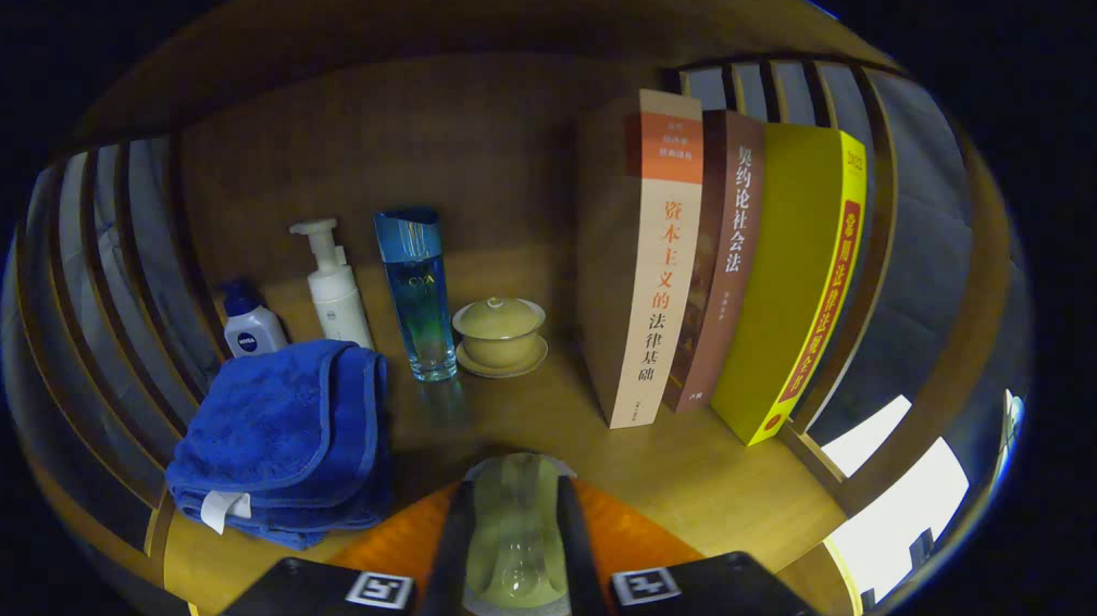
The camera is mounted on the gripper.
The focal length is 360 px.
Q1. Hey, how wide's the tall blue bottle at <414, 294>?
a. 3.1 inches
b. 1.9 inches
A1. b

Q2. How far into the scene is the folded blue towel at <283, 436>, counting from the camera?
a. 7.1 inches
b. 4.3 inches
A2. a

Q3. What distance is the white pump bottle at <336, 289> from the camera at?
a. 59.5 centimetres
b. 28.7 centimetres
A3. b

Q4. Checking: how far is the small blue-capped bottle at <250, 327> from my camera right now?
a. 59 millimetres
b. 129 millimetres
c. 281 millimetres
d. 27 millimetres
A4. c

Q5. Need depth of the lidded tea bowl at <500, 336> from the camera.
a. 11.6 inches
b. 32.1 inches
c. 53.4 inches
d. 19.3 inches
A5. a

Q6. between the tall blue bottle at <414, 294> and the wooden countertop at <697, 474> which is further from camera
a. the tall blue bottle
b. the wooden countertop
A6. a

